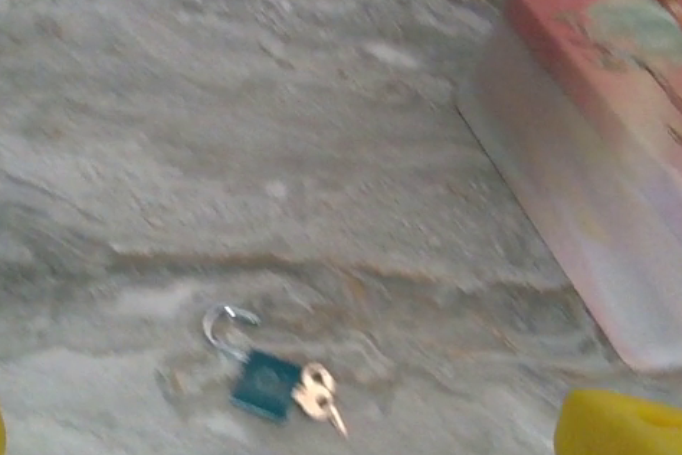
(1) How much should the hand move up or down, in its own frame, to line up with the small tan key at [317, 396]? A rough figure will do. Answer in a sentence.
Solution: For the arm to point straight at the small tan key at [317, 396], its up/down shift in gripper coordinates is 4 inches down.
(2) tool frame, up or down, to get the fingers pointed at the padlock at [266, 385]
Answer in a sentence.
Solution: In the gripper frame, the vertical direction toward the padlock at [266, 385] is down.
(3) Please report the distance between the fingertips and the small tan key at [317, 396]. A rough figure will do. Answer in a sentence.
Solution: Measured at the fingertips, my distance to the small tan key at [317, 396] is 6 inches.
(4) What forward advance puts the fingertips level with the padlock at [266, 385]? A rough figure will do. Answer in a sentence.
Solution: Depth-wise, along the approach, the padlock at [266, 385] lies in front of the fingers by 5 inches.
